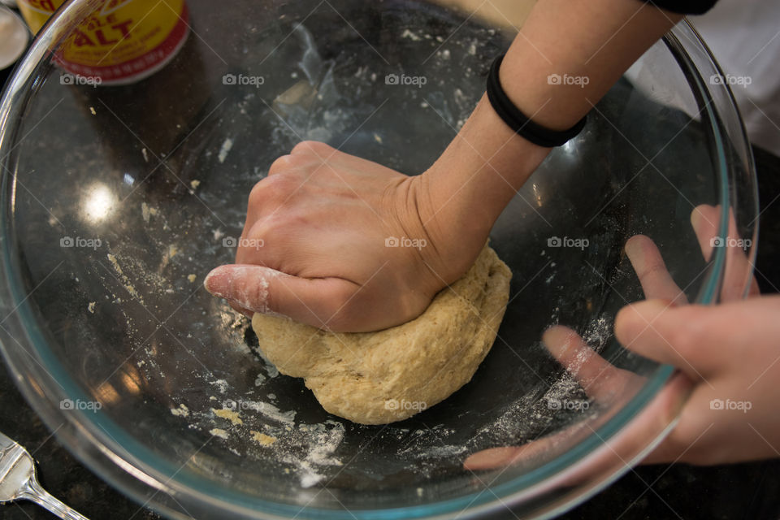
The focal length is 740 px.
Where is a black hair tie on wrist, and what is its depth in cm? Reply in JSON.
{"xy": [521, 119], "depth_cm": 35.8}
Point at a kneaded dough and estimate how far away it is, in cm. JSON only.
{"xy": [396, 350], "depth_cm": 40.5}
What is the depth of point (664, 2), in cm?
30.7
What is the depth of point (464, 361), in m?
0.42
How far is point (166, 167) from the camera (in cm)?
48.4
